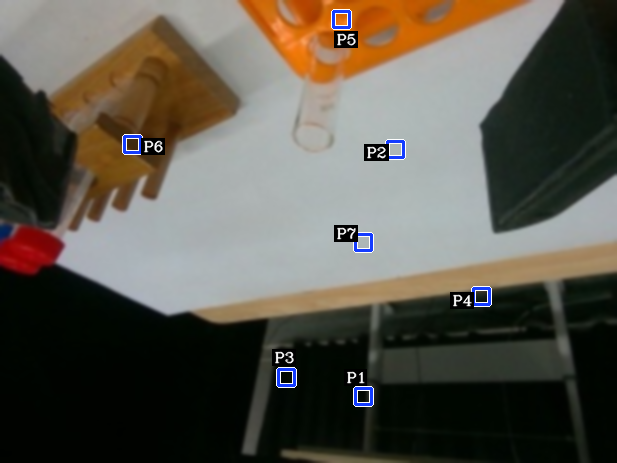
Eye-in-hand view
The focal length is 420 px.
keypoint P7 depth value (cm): 40
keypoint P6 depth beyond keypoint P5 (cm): 3
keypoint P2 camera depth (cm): 29
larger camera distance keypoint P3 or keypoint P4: keypoint P3
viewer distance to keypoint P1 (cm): 229
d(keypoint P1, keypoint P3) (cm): 56
